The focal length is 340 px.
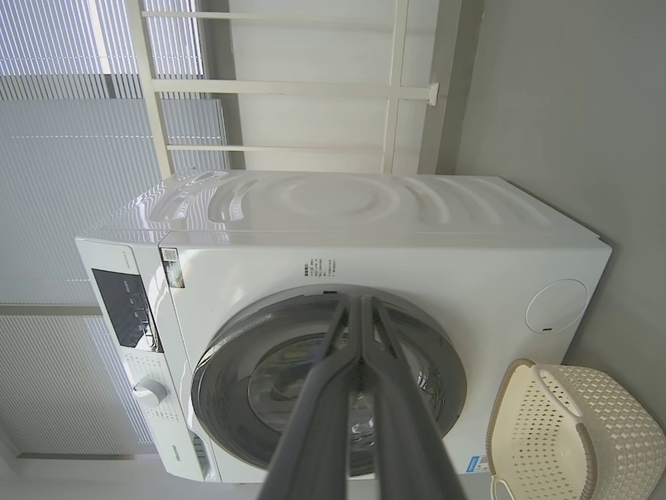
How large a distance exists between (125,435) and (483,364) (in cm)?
200.5

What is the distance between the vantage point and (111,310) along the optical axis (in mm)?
528

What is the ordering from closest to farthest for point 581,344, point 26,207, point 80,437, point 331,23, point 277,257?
point 277,257 < point 581,344 < point 331,23 < point 26,207 < point 80,437

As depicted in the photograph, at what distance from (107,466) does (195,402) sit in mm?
1960

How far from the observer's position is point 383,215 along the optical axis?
1.792 feet

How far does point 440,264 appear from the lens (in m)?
0.470

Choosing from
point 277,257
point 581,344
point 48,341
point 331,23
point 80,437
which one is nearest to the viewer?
point 277,257

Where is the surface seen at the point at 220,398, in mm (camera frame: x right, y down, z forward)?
(-179, 239, 556)

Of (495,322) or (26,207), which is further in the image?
(26,207)

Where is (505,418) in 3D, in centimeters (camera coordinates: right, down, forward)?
(31.3, 30.6, 60.1)

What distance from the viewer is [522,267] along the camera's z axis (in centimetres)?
47.3

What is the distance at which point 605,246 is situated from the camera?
46.6 cm

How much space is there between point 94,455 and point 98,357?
77.3 centimetres

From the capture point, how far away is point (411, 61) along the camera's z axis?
1.036m

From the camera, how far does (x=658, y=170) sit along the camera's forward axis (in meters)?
0.409

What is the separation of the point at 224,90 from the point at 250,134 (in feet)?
0.480

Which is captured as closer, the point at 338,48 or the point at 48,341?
the point at 338,48

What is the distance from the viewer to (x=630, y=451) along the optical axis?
0.373 m

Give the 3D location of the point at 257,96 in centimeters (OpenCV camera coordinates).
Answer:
(-22.8, -46.7, 104.3)

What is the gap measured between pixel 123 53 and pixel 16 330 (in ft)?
4.287

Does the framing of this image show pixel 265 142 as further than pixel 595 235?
Yes

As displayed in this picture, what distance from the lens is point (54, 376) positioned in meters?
1.646

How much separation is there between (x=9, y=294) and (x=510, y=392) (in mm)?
1867
